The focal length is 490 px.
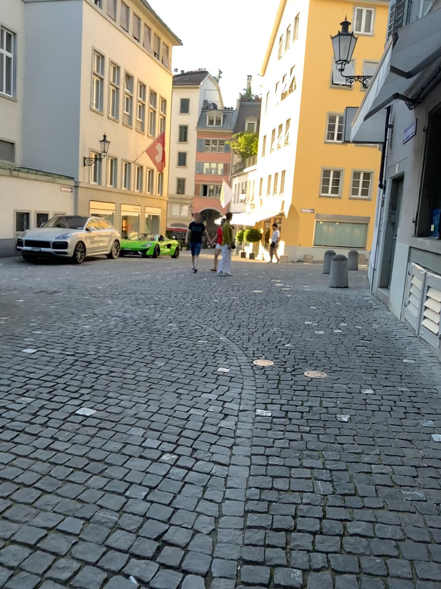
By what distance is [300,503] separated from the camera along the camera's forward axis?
2236 mm

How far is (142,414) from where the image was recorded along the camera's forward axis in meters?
3.13

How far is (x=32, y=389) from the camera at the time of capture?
338cm

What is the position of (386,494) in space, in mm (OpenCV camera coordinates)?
(784, 973, 2312)

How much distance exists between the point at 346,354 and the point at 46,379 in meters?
2.74

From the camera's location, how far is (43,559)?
5.86 feet

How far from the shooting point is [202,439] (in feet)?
9.35

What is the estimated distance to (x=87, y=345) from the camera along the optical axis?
4609 millimetres

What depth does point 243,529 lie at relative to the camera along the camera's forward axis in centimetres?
204

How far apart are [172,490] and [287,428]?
1.00 metres

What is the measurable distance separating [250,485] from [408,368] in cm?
245

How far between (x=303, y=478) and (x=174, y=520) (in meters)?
0.72

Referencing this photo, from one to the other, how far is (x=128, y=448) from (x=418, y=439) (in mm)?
1679

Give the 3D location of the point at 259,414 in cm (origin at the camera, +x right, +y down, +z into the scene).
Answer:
(27, 84, 327)

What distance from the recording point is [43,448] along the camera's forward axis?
2.57m

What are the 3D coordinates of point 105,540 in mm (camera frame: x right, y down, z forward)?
(-445, 986, 1916)

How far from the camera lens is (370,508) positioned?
2203 mm
